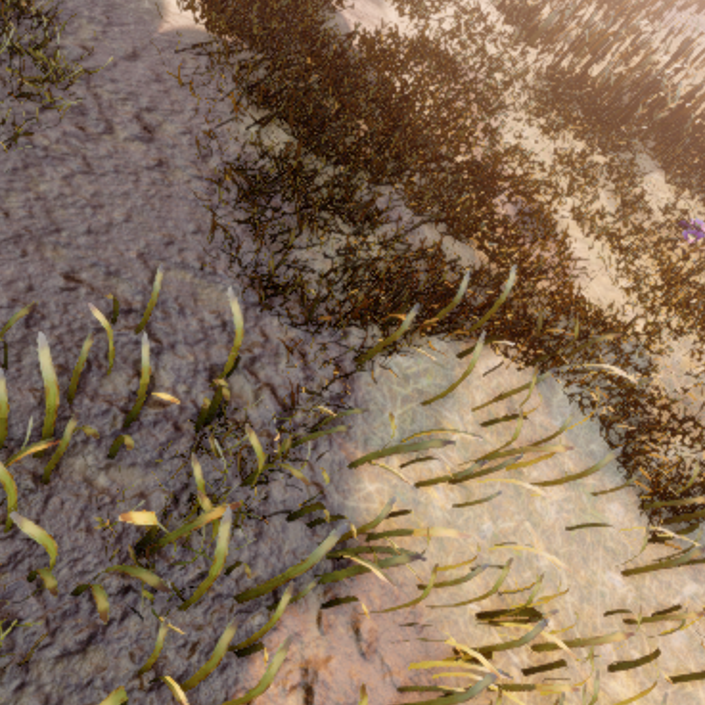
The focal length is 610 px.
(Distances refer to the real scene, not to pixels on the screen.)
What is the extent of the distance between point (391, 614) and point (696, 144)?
1528 cm

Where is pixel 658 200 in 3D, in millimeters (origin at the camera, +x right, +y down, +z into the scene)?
(6949, -3483, 14075)

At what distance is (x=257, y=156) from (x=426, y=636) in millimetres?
5750

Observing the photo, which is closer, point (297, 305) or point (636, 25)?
point (297, 305)

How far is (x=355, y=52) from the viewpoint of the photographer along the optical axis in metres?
10.5

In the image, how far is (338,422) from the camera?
5970 millimetres

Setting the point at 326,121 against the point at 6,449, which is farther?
the point at 326,121

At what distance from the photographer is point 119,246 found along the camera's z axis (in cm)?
585

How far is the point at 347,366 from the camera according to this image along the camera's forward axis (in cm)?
638

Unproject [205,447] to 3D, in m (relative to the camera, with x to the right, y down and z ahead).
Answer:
(-1.23, 0.79, 5.09)

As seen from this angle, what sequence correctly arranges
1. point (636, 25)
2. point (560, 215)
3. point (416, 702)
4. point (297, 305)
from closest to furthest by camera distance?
1. point (416, 702)
2. point (297, 305)
3. point (560, 215)
4. point (636, 25)

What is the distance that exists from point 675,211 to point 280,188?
1110 centimetres

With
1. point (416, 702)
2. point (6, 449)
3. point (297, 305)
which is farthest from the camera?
point (297, 305)

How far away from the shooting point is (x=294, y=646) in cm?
470

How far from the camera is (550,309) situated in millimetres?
9106

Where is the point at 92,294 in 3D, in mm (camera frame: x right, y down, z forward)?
(-2323, -525, 5411)

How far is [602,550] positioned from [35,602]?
649 centimetres

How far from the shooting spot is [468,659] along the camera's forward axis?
5501mm

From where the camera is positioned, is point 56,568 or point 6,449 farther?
point 6,449

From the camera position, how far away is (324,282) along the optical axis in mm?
6914

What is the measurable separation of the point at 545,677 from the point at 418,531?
2.65 metres

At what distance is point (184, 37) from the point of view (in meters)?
8.33

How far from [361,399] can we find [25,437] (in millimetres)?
3149
